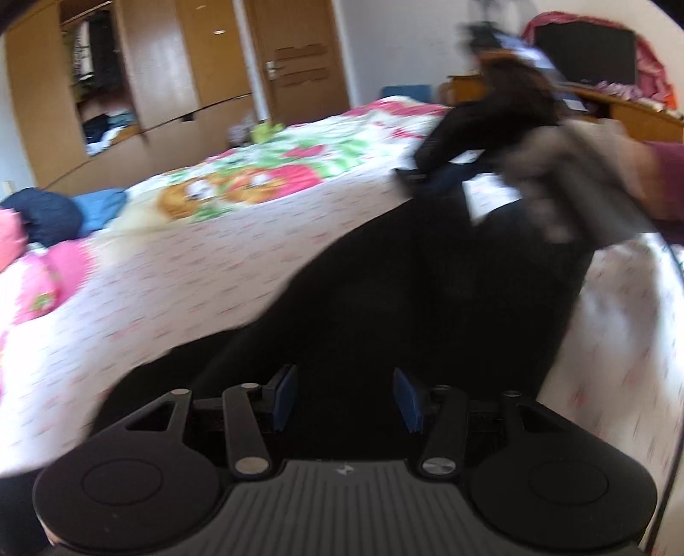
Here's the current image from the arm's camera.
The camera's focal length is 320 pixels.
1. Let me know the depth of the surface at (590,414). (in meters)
About 0.141 m from the camera.
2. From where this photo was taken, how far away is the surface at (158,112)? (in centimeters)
I'd say 151.3 cm.
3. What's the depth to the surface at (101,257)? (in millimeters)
Estimated at 426 mm.
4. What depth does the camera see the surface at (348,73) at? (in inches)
I'd estimate 100.6 in.
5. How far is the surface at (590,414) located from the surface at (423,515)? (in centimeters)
Just about 17.2 cm.
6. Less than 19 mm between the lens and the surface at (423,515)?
no
